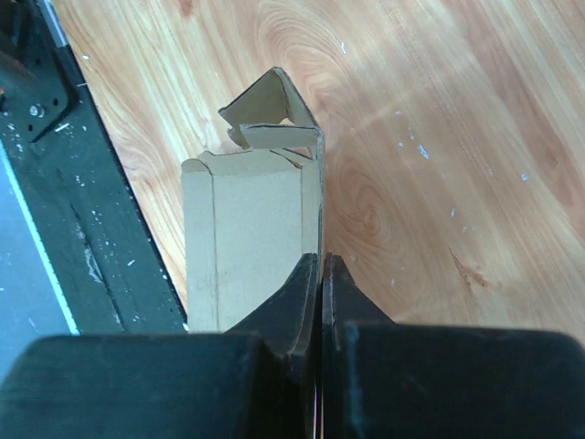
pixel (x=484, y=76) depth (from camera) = 7.8 in.
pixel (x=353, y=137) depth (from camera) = 9.3 in.
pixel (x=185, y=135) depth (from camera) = 11.6 in.
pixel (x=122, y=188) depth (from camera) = 12.8 in.
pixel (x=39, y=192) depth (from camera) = 14.5 in.
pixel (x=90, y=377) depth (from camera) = 1.3 in.
